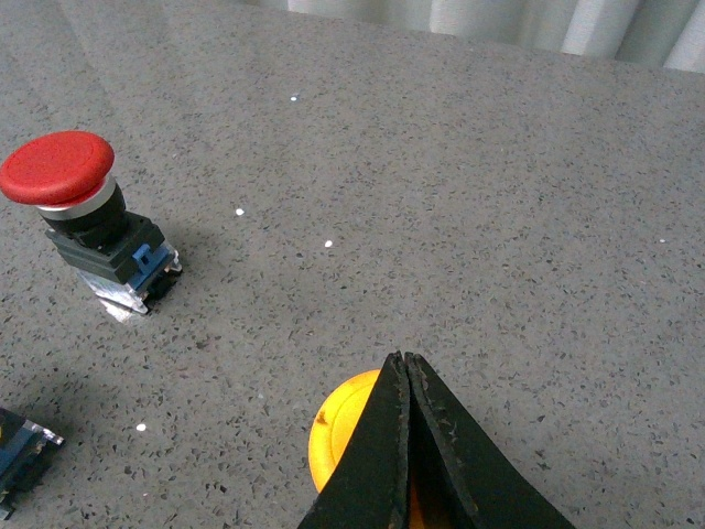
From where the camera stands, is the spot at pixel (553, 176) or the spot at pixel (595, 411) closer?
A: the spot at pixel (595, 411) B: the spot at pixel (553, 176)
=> A
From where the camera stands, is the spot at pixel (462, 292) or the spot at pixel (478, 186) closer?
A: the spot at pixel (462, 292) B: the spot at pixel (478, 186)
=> A
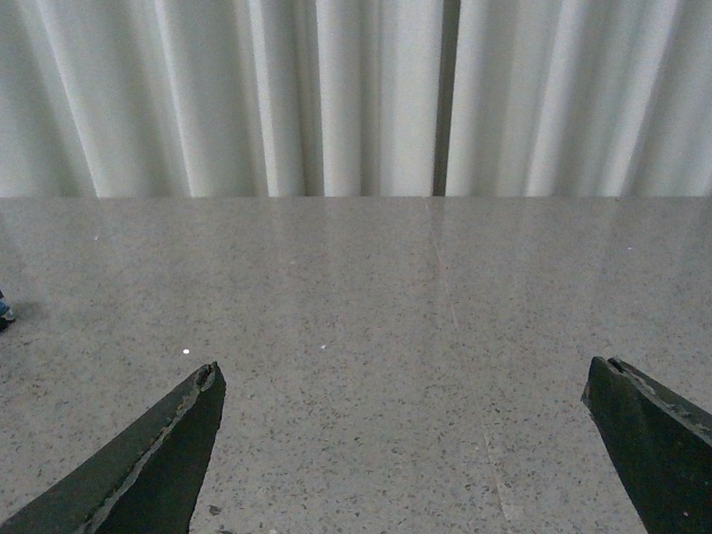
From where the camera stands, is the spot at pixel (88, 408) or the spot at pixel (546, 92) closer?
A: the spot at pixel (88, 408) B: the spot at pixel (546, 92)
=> A
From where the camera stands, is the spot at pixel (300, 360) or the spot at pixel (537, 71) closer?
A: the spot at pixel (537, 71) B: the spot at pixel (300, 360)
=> B
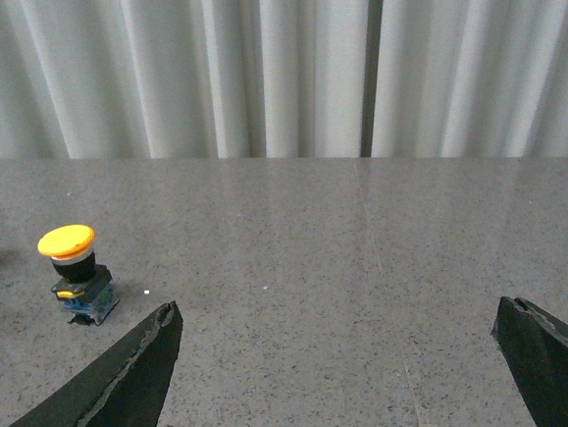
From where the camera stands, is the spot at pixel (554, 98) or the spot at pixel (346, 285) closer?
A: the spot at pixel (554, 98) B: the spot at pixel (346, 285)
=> B
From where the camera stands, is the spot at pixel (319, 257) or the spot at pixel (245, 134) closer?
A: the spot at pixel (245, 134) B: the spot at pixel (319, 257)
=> B
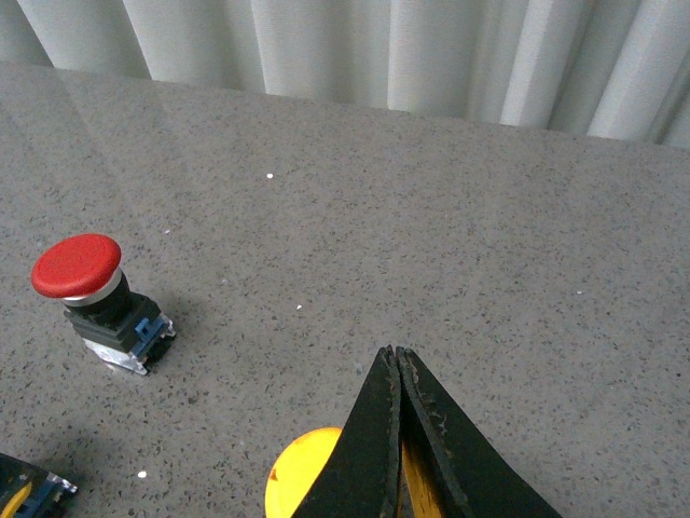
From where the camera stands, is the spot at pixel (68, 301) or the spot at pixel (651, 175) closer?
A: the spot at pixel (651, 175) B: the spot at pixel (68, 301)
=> B
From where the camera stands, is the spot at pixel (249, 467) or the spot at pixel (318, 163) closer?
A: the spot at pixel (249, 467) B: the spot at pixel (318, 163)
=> A
